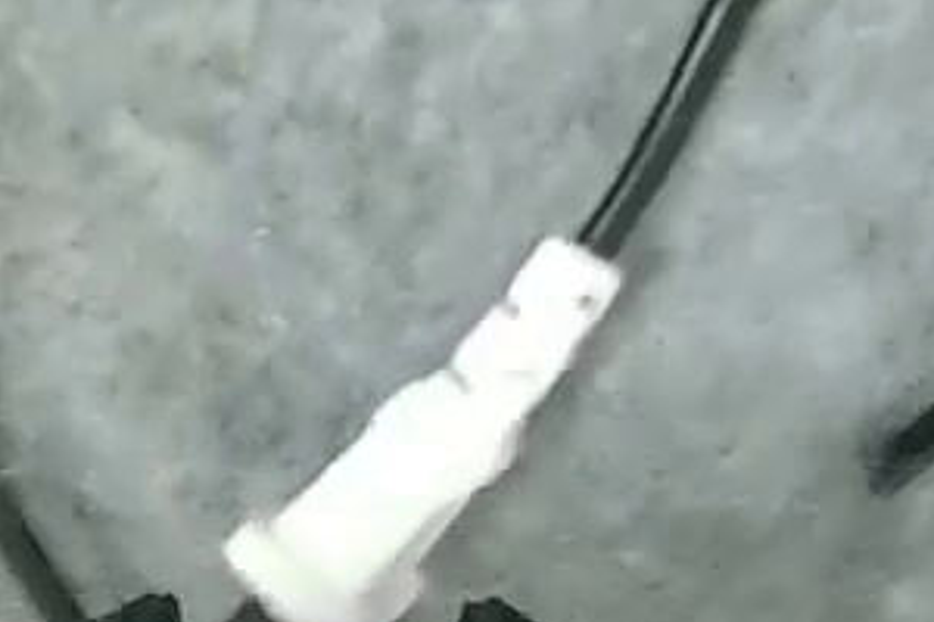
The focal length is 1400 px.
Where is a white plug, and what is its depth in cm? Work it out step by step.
Pixel: (337, 561)
Edge pixels: (273, 615), (618, 291)
Apparent size = sqrt((618 - 273)**2 + (615 - 291)**2) = 473 px
Actual size ~ 4.5 cm
Depth = focal length * actual size / apparent size = 1400 * 4.5 / 473 = 13.3 cm
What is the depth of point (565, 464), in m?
0.136
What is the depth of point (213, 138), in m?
0.125
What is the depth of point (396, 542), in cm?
13.5
